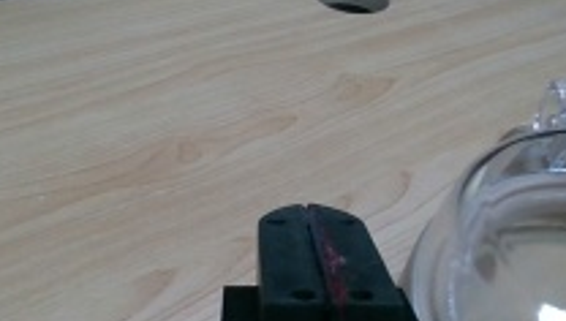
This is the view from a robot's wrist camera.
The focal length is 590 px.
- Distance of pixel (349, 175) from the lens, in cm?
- That's 26.3 cm.
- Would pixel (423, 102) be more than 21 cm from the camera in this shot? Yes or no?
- Yes
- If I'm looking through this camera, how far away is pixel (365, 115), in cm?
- Close to 29.9 cm.
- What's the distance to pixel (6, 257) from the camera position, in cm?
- Depth: 20.9 cm.
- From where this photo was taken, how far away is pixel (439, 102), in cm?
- 31.6 cm from the camera.
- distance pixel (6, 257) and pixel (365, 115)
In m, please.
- About 0.178 m apart.
